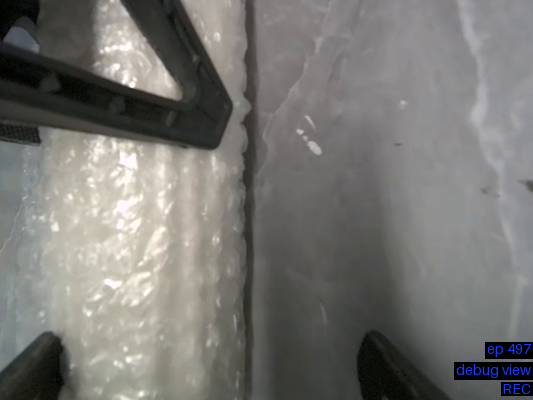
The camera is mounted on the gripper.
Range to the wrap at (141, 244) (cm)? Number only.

9.5

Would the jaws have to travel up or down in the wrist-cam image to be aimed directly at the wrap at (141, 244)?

up

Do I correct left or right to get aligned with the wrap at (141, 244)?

left

